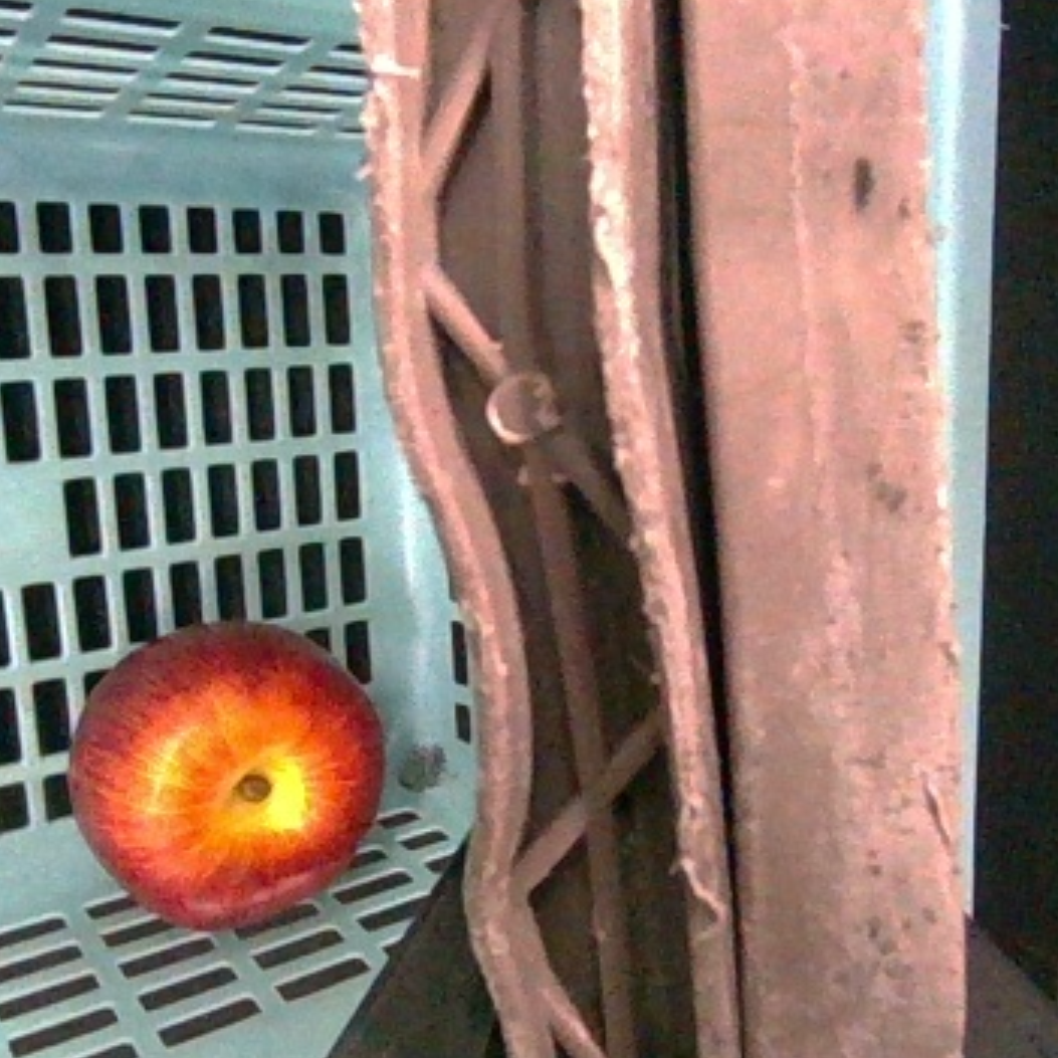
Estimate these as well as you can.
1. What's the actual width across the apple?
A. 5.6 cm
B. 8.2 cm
B
